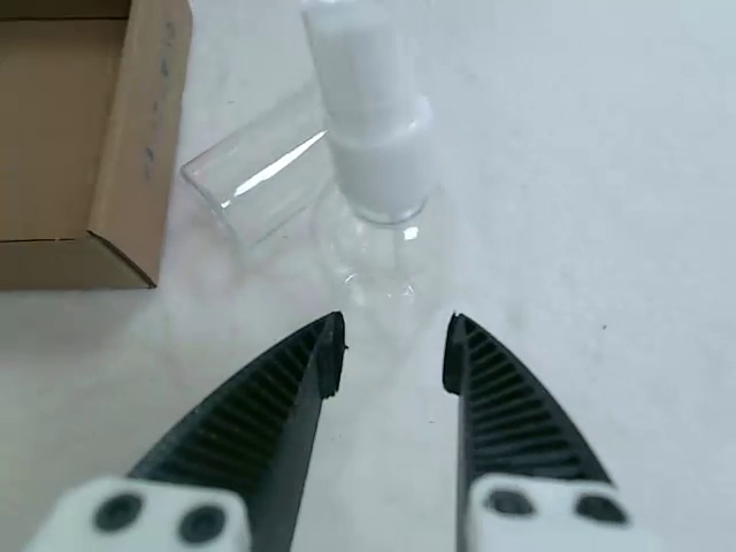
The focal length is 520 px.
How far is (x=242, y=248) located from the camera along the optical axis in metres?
0.236

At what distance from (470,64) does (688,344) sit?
0.580ft

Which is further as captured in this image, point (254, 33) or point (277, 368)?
point (254, 33)

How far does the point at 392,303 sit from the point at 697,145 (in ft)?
0.590

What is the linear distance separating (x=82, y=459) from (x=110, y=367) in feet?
0.118

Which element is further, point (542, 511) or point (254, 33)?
point (254, 33)

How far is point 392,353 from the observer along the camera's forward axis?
217 millimetres

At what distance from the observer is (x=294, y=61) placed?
282mm

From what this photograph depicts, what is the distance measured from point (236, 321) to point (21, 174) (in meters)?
0.129

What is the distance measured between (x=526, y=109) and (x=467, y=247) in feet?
0.293

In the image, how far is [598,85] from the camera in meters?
0.280

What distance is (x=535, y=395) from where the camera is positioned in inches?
4.11

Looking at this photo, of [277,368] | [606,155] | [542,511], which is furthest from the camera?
[606,155]

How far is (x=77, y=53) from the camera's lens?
27.5cm

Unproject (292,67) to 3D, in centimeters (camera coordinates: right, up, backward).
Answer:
(-4.5, 11.3, -28.0)

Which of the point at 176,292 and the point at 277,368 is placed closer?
the point at 277,368

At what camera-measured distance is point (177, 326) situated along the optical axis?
22.1 cm

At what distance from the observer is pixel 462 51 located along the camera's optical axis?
288 mm

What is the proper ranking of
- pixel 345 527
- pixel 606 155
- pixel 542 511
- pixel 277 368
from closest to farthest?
pixel 542 511
pixel 277 368
pixel 345 527
pixel 606 155

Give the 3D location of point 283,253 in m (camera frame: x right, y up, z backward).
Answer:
(-0.042, 0.010, -0.235)

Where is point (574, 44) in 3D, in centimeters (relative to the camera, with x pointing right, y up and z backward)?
(11.1, 13.0, -29.2)

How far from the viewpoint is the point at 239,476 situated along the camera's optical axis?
3.34 inches

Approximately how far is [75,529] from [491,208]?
212 mm
